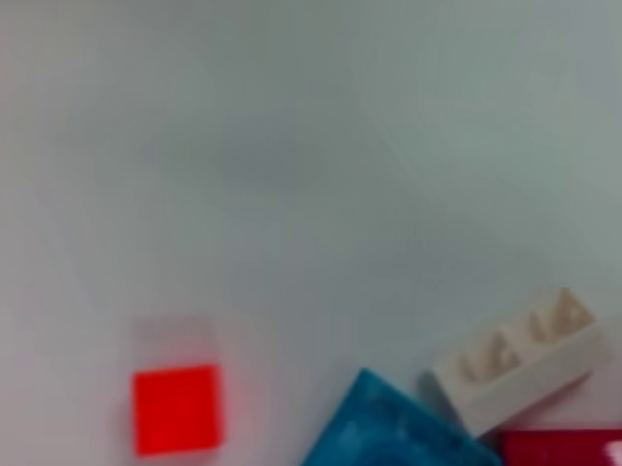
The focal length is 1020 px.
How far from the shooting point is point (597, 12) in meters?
0.209

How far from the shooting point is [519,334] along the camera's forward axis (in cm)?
19.5

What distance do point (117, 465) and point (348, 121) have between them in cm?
8.3

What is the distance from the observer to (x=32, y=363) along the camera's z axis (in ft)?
0.689

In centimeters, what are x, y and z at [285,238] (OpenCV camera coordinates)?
(-0.5, 0.1, 20.9)

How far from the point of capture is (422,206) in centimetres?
20.8

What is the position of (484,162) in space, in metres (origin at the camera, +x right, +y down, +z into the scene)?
(0.036, -0.014, 0.208)

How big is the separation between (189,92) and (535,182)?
74 mm

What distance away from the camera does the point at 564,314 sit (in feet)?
0.634

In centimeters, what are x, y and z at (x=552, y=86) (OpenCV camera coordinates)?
(5.0, -3.0, 20.8)

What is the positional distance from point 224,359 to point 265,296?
0.049 ft

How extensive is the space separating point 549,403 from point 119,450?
85 mm

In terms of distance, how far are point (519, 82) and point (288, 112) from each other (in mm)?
48

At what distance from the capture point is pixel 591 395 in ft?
0.660

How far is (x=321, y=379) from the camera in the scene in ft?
0.674

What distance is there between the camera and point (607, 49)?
0.682ft

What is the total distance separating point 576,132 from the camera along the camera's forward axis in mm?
207

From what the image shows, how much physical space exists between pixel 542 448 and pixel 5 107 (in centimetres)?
12.9
